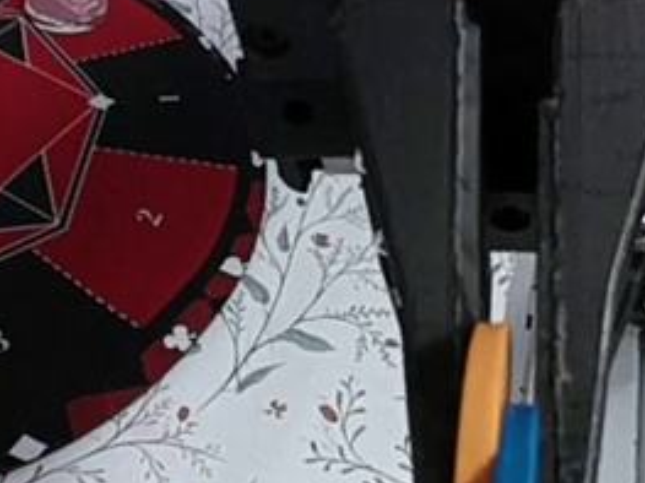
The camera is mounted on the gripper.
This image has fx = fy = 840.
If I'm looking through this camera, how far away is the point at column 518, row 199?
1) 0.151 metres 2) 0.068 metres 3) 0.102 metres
1
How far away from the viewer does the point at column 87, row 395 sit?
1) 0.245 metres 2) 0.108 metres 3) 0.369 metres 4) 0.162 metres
3
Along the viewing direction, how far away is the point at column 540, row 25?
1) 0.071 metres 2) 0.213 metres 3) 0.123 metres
3
